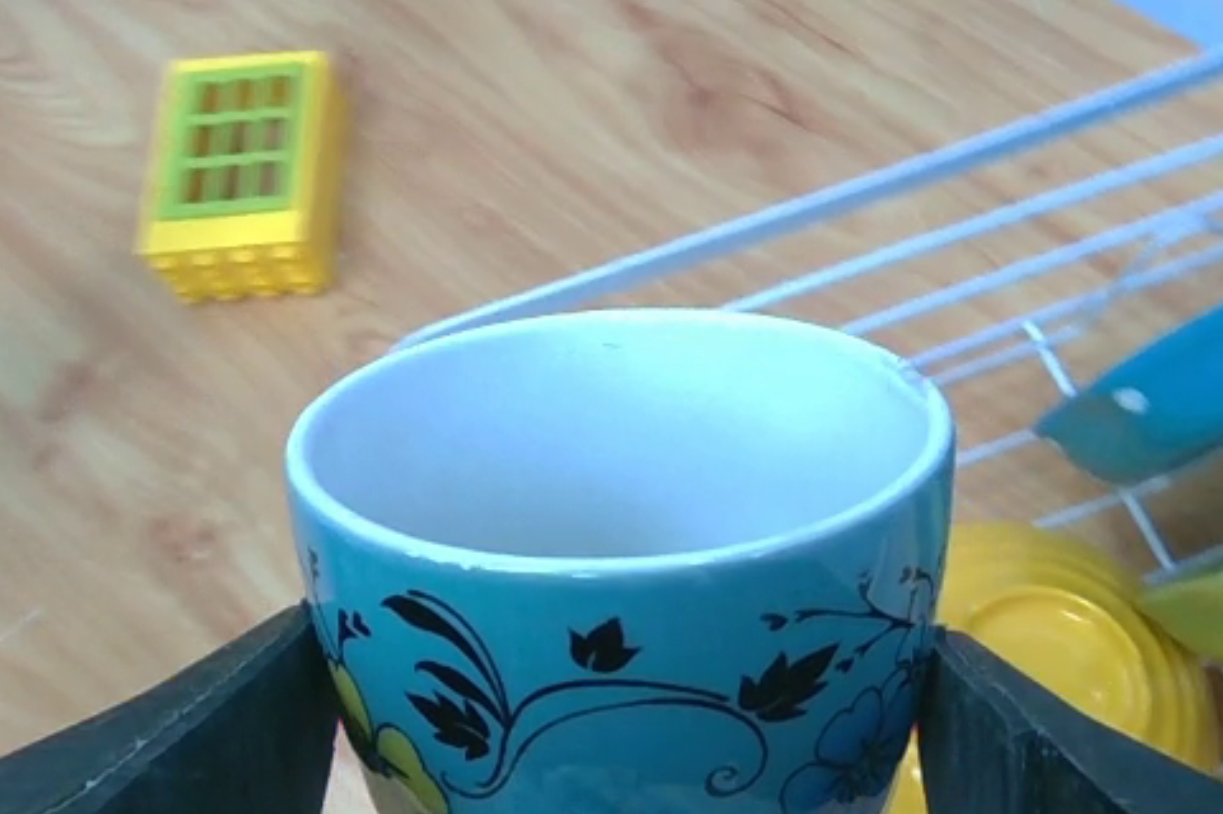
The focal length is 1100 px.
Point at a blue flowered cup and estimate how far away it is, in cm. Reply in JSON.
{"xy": [619, 494], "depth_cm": 16.2}
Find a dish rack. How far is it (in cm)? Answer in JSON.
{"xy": [1010, 270], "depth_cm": 42.1}
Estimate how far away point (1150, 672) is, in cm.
29.0
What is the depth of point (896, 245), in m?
0.431
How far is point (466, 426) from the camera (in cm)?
15.4
